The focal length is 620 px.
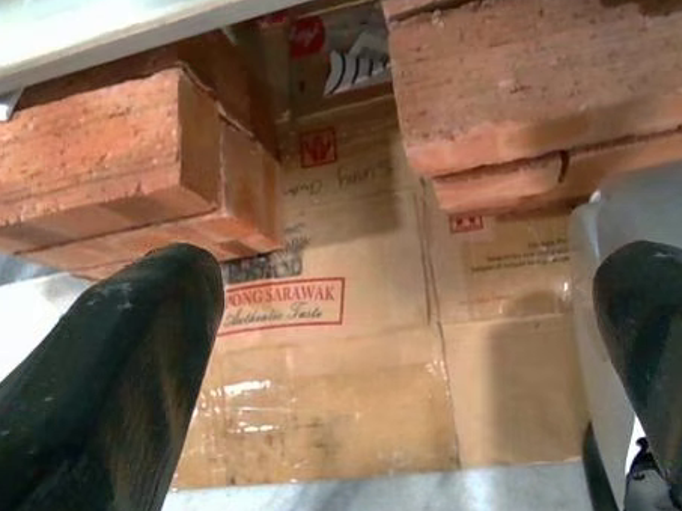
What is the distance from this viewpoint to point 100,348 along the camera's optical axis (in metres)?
0.07

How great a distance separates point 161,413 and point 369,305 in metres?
0.51

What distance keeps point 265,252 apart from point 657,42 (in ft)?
1.32

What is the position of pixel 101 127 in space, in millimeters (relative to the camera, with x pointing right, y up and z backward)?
(-179, 96, -464)

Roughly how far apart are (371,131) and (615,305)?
1.795 ft

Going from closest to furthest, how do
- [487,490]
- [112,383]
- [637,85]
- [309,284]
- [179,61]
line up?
[112,383] < [637,85] < [179,61] < [487,490] < [309,284]

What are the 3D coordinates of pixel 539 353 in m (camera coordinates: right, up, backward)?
(0.173, -0.086, -0.530)

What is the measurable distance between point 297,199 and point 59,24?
10.66 inches

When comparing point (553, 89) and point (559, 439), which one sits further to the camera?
point (559, 439)

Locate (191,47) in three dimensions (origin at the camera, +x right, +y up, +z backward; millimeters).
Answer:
(-116, 161, -478)

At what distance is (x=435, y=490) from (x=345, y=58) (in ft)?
1.44

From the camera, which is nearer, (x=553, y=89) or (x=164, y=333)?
(x=164, y=333)

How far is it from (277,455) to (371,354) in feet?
0.42

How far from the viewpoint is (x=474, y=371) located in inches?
21.46

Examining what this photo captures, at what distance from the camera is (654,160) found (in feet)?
1.44

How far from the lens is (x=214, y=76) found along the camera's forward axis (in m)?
0.51

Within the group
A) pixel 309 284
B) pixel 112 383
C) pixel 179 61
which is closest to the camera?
pixel 112 383

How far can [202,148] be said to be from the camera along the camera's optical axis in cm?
47.5

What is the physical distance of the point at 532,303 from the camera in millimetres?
539

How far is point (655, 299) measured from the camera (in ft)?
0.26

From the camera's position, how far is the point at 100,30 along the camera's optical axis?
41.7 cm

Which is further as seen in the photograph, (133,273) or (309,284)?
(309,284)

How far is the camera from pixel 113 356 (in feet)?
0.22
